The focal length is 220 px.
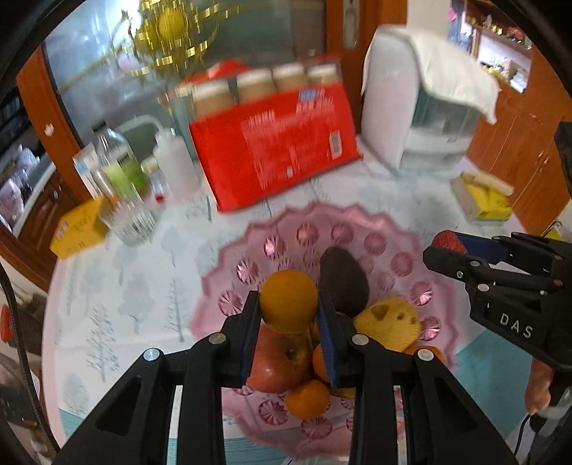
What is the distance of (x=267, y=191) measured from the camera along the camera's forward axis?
33.4 centimetres

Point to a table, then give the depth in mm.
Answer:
[118, 286], 285 mm

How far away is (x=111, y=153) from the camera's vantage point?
29.7 cm

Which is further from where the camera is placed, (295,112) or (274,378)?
(295,112)

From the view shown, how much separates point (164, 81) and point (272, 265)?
1.412ft

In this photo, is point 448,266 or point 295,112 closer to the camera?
point 448,266

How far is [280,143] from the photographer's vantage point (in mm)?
303

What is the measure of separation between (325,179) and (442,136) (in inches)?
9.84

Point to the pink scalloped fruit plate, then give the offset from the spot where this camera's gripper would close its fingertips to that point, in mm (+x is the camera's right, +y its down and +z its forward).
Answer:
[250,233], offset (-38, -46, 116)

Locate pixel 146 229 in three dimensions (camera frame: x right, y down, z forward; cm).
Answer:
(-24.4, -2.4, 33.4)

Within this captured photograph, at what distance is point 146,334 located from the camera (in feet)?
0.797

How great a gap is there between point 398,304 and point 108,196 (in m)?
0.560

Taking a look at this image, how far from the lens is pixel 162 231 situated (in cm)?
34.4

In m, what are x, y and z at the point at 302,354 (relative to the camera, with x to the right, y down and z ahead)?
(0.016, 0.097, 0.173)

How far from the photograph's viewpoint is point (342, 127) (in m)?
0.339

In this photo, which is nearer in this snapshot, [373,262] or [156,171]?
[373,262]

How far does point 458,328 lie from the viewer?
0.528ft

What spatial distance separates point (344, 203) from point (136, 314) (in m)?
0.373

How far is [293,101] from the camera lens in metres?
0.278
